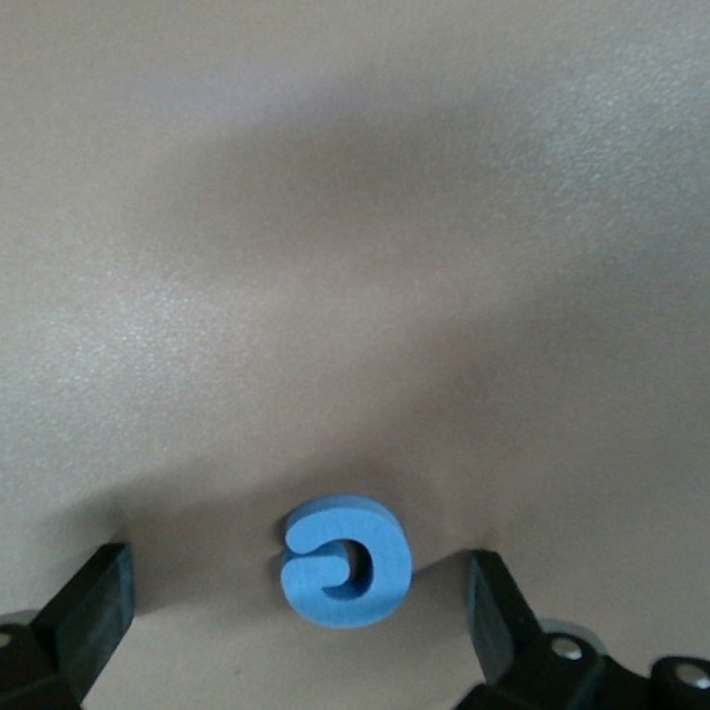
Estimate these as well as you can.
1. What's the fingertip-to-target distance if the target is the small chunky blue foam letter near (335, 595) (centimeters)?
2.6 cm
